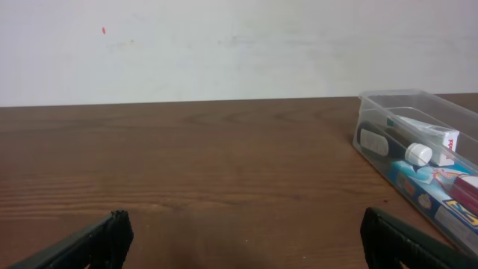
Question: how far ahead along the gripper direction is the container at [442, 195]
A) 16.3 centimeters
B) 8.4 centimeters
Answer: A

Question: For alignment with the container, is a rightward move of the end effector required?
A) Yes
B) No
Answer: A

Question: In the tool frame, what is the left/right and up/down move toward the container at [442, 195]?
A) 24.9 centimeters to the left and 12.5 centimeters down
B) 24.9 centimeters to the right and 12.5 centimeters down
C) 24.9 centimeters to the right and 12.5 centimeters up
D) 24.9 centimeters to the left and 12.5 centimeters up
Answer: B

